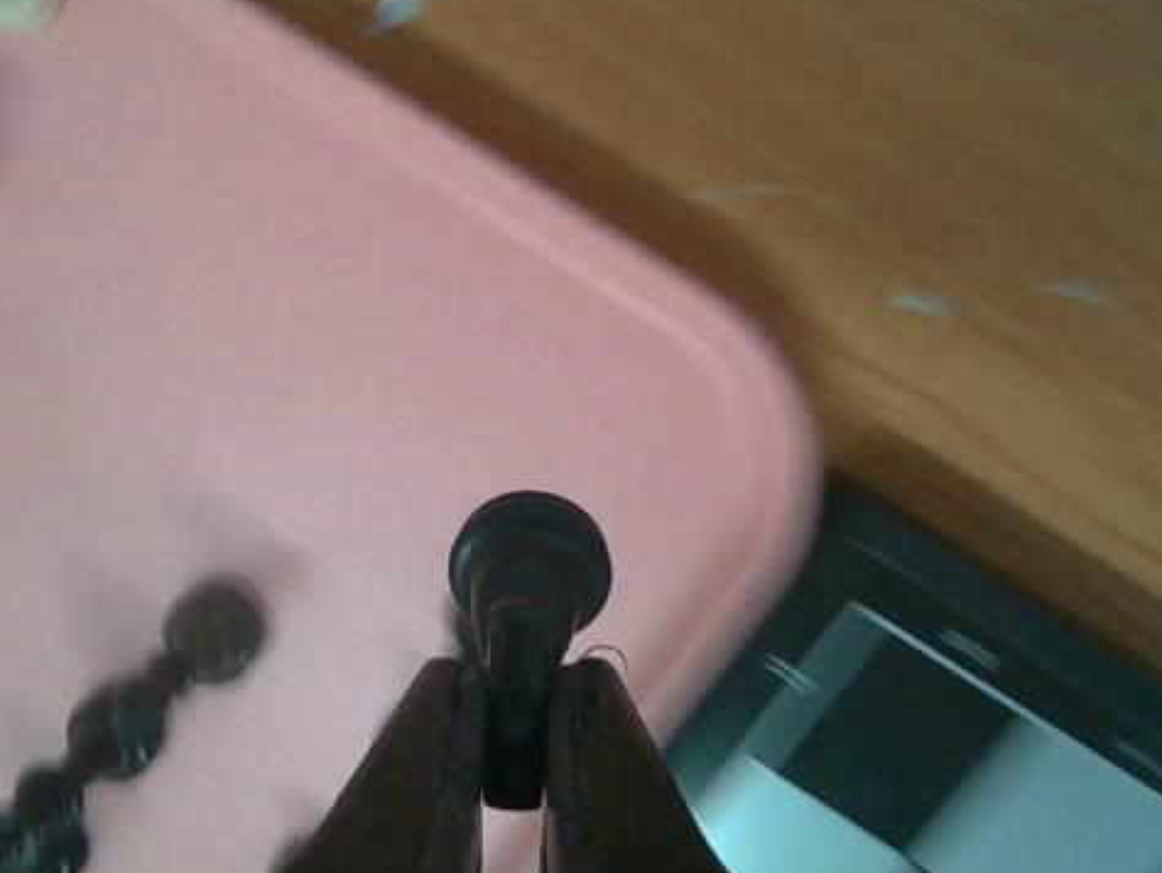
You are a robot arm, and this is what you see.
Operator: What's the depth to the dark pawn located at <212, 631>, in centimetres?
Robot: 18.2
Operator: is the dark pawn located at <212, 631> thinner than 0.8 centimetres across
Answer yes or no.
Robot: no
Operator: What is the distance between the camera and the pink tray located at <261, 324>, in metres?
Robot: 0.178
